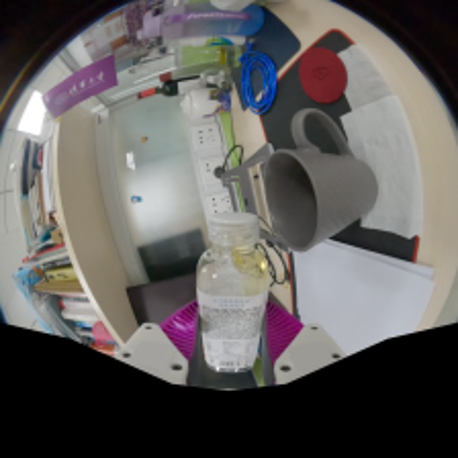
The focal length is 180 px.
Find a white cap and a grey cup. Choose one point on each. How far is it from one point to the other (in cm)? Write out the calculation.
White cap: pixel (225, 230), depth ~ 10.2 cm
Grey cup: pixel (311, 197), depth ~ 18.0 cm
Difference across the image ~ 9.8 cm
Depth difference = 18.0 - 10.2 = 7.8 cm
Straight-line distance = sqrt(difference across the image**2 + depth difference**2) = sqrt(9.8**2 + 7.8**2) = 12.5 cm
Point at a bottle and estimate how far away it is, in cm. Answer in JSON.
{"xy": [232, 277], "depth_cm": 10.2}
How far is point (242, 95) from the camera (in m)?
0.35
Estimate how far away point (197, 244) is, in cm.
58.7
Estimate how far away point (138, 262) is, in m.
0.54
